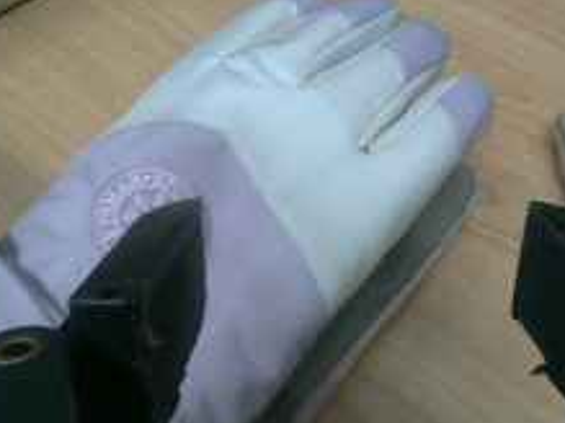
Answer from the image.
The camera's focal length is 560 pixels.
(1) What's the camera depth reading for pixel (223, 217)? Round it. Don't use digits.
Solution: Fifteen centimetres.
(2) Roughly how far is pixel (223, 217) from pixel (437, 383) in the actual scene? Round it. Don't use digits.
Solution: Ten centimetres.
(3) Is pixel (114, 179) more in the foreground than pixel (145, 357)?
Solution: No.
